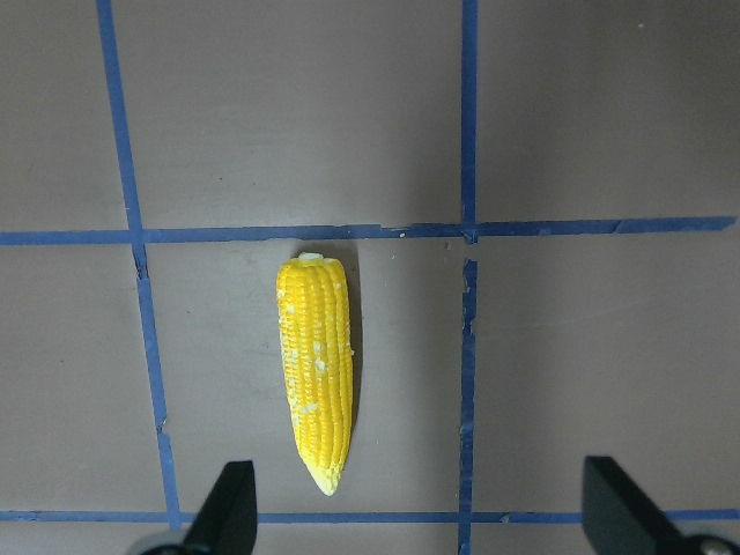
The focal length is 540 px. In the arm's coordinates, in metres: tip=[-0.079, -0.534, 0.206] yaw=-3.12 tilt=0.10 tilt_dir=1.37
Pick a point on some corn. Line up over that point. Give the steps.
Corn: pixel (312, 282)
Going straight down, the gripper lands at: (399, 290)
Gap right in the image ≈ -0.056 m
Gap up in the image ≈ 0.016 m
Image right, in the arm's axes = (cos(yaw), sin(yaw)) = (cos(-3.12), sin(-3.12)) = (-1.000, -0.022)
Image up, in the arm's axes = (-sin(yaw), cos(yaw)) = (0.022, -1.000)
Move = gap right · image right + gap up · image up = -0.056 · (-1.000, -0.022) + 0.016 · (0.022, -1.000) = (0.056, -0.015) m
New position = tip + move = (-0.079, -0.534) + (0.056, -0.015) = (-0.023, -0.549) m
Distance to move = √(0.056² + (-0.015)²) = 0.058 m
Lined up already (within 0.02 m)? 0.058 ≥ 0.02, so no
